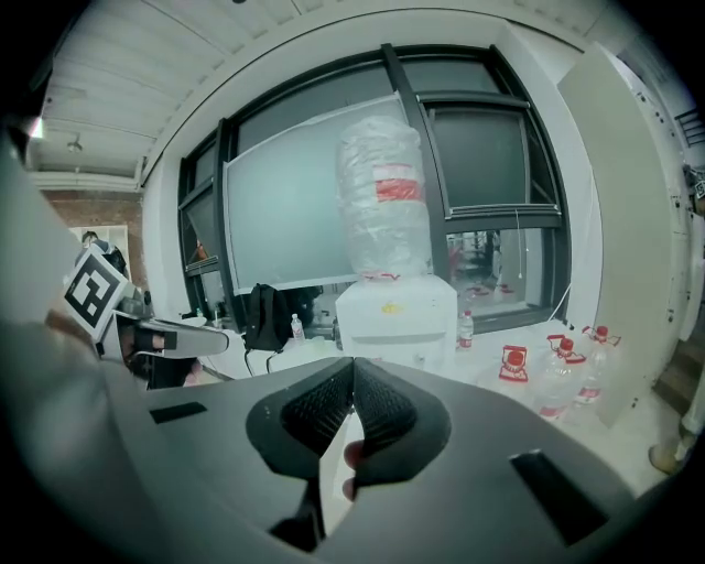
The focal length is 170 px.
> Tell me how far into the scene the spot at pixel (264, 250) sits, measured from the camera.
around 122.6 centimetres
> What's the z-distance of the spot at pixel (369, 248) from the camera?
around 41.3 centimetres
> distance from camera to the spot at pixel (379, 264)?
around 41.4 centimetres
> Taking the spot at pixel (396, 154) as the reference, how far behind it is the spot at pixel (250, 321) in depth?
around 74.8 centimetres
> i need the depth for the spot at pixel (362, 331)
around 41.1 centimetres
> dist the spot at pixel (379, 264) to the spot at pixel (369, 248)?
around 4.9 centimetres
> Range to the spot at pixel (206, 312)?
around 163.4 centimetres
